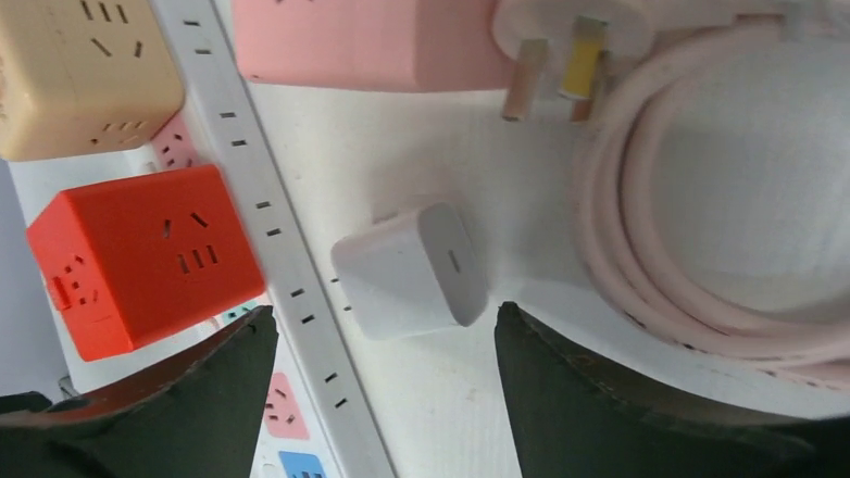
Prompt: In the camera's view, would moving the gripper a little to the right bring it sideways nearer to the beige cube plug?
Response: No.

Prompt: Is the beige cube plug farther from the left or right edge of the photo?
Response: Right.

